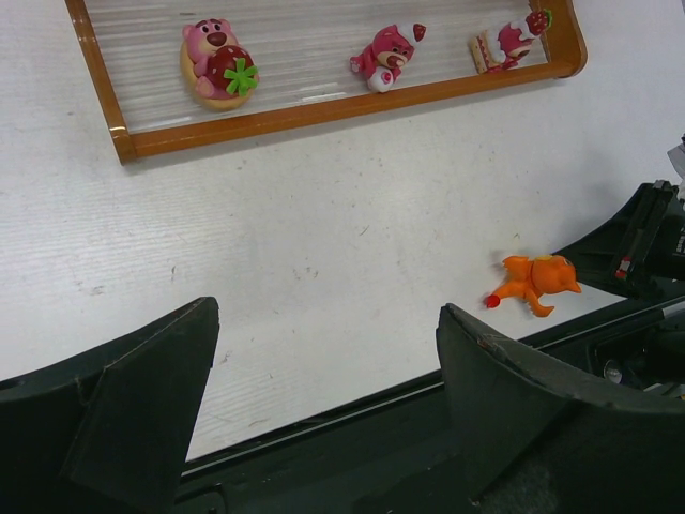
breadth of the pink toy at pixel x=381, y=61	3 centimeters.
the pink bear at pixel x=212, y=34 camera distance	29 centimeters.
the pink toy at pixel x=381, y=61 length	6 centimeters.
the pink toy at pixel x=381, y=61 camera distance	36 centimeters.
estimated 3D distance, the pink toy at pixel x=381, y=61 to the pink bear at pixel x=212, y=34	14 centimeters.
